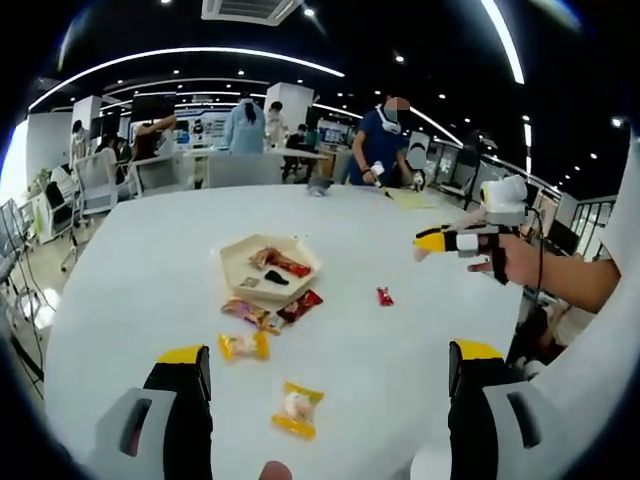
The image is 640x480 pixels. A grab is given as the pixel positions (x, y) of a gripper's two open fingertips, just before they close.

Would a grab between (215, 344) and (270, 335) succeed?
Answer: Yes

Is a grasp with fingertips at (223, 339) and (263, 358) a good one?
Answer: No

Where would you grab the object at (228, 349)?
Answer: [[240, 331], [248, 368]]

